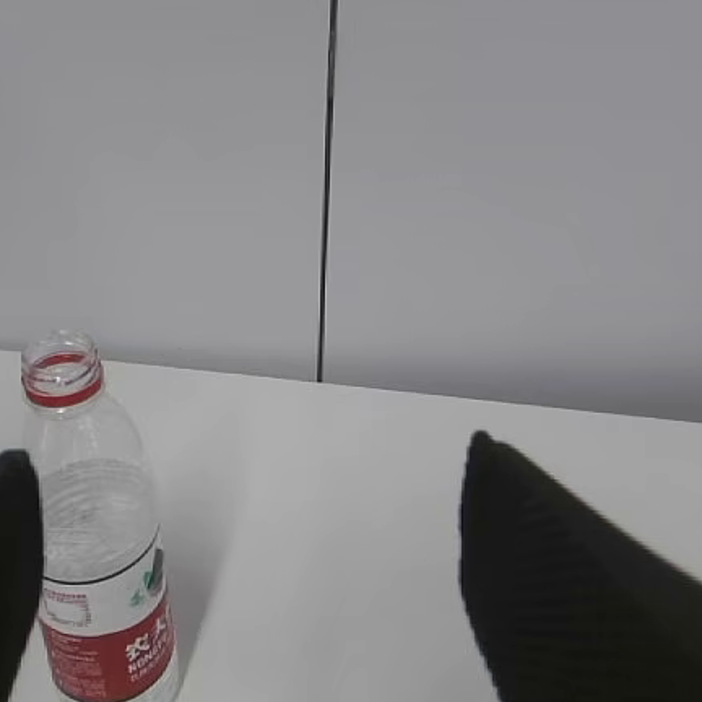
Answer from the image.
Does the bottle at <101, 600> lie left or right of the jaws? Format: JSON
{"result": "left"}
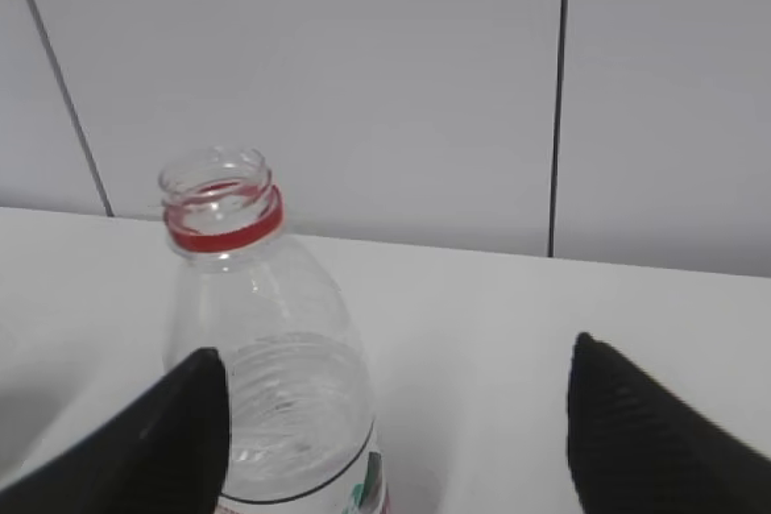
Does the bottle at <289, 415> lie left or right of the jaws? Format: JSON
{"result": "left"}
